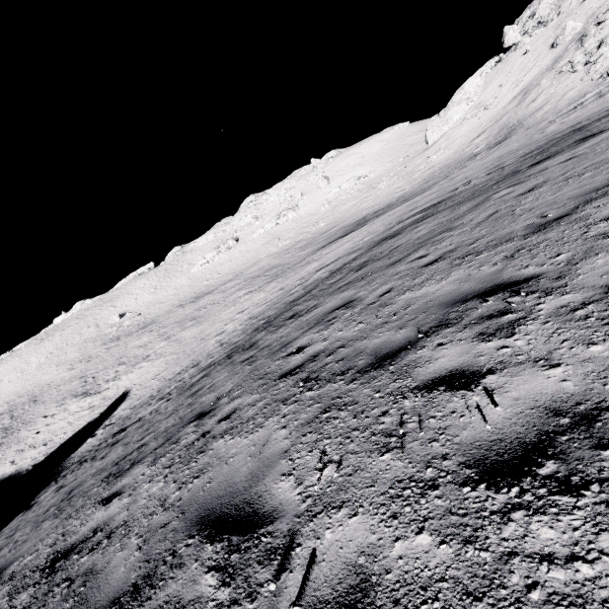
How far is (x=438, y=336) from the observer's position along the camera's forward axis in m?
3.91

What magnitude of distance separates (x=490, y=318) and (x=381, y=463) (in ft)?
7.33

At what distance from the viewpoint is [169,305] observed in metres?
60.1

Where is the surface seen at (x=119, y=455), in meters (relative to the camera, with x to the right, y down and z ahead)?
(-5.45, 4.45, 9.31)

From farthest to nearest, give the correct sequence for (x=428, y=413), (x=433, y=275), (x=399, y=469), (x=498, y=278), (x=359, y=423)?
(x=433, y=275) → (x=498, y=278) → (x=359, y=423) → (x=428, y=413) → (x=399, y=469)

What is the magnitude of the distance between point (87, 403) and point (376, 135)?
78.5 metres

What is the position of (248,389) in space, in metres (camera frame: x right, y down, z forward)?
(-1.12, 1.68, 6.29)

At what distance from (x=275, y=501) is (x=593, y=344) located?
2.94 meters

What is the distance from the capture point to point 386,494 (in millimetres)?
2249

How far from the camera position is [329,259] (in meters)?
22.0

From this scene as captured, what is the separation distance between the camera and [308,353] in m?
6.28

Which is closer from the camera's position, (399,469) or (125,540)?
(399,469)

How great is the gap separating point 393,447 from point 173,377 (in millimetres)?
23209

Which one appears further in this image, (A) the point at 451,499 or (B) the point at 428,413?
(B) the point at 428,413

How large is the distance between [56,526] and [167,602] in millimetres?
5343

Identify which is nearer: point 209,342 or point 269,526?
point 269,526

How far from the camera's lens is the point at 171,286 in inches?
2677

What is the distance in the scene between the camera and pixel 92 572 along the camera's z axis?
3.47 meters

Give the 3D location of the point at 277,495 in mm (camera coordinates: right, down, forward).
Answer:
(-237, 1689, 2806)

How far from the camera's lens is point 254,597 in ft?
6.84

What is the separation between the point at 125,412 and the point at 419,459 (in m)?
26.5

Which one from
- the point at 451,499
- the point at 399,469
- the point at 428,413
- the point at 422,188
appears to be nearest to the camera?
the point at 451,499

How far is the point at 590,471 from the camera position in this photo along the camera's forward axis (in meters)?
1.77
